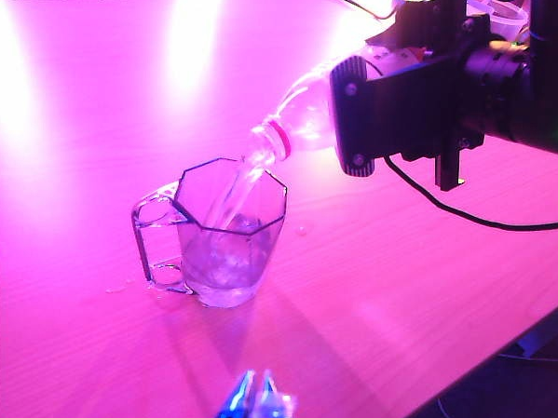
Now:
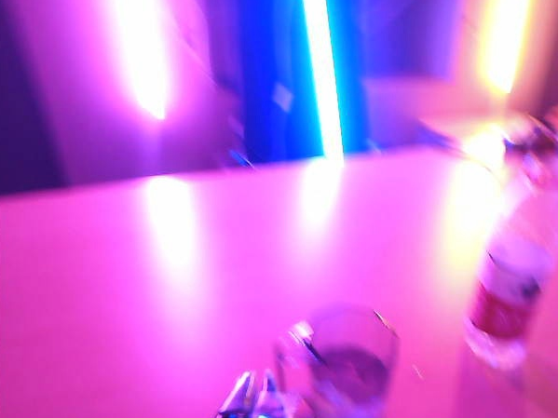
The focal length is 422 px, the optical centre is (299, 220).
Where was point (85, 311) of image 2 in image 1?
out of view
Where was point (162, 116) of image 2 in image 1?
out of view
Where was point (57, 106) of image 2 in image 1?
out of view
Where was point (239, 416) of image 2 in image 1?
on the gripper
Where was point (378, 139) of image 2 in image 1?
out of view
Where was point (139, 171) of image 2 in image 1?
out of view
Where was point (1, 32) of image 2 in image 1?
out of view
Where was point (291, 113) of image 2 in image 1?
out of view
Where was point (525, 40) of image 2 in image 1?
out of view
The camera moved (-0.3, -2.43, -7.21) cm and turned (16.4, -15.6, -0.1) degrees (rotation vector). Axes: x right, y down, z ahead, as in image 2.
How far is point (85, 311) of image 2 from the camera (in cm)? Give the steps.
Match in image 1: out of view, so can't triangulate
Depth by eye ≈ 53.6 cm
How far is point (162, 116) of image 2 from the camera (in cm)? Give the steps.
Match in image 1: out of view, so can't triangulate
Depth by eye ≈ 158.2 cm
